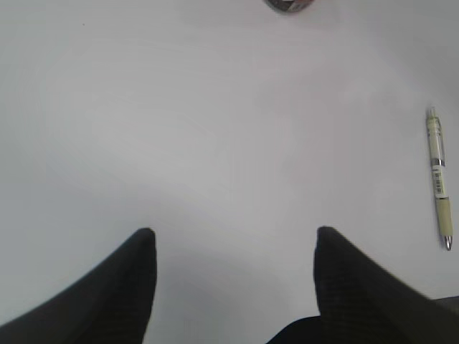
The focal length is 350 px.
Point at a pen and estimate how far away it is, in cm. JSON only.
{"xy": [434, 127], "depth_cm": 35.6}
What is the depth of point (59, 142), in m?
0.282
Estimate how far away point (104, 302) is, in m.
0.076
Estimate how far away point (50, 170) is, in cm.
27.9
